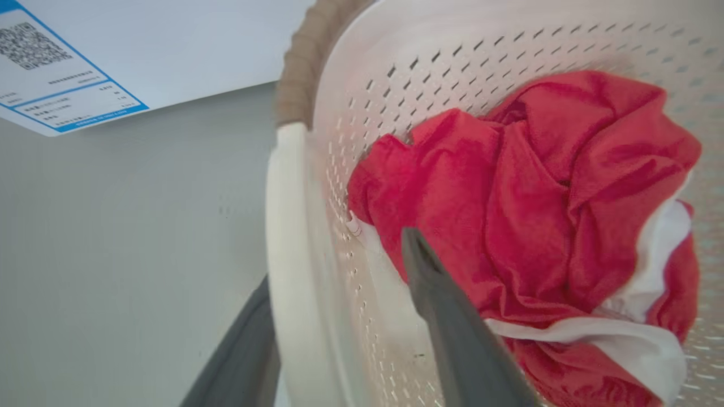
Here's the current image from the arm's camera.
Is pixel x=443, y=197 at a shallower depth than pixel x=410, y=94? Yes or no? no
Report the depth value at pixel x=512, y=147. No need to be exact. roughly 182 millimetres
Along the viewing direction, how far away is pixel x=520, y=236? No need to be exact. roughly 179 millimetres
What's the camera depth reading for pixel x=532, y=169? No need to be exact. roughly 178 millimetres
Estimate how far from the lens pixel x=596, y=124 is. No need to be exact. roughly 169 millimetres
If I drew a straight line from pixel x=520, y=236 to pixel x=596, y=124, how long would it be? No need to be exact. roughly 85 millimetres
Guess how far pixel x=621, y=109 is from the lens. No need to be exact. roughly 165 millimetres
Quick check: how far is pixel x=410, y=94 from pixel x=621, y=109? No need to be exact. roughly 134 millimetres
